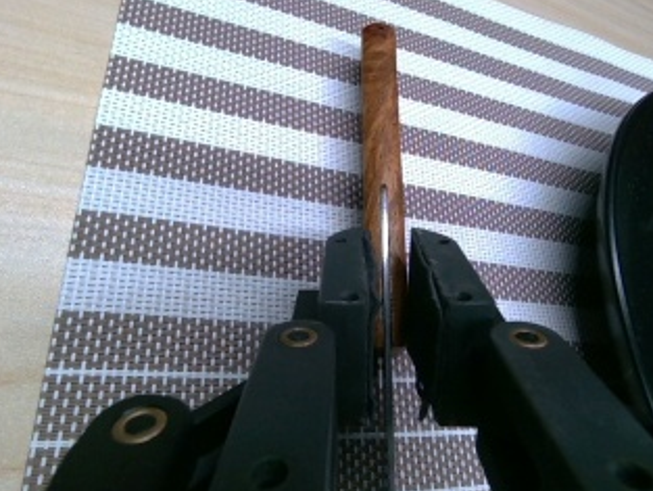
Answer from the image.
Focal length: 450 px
- Where along the depth axis is the surface at (576, 260), counting from the camera?
1: 0.076 m
2: 0.148 m
- 2
- Range to the surface at (130, 297)?
1: 0.098 m
2: 0.167 m
- 1
- What's the camera's distance to the surface at (78, 216)?
1: 0.102 m
2: 0.214 m
3: 0.451 m
4: 0.048 m
- 1
- From where this photo was taken, how far away is the surface at (76, 111)?
1: 0.071 m
2: 0.111 m
- 2
- Measure the straight-line distance from the surface at (576, 260) to the surface at (307, 197).
1: 0.262 m
2: 0.187 m
3: 0.133 m
4: 0.095 m
- 4
- What's the range from the camera to the surface at (203, 145)?
1: 0.479 m
2: 0.118 m
3: 0.238 m
4: 0.059 m
- 2
- Say how far the surface at (76, 111) is from the surface at (203, 145).
1: 0.065 m
2: 0.141 m
3: 0.030 m
4: 0.306 m
- 3
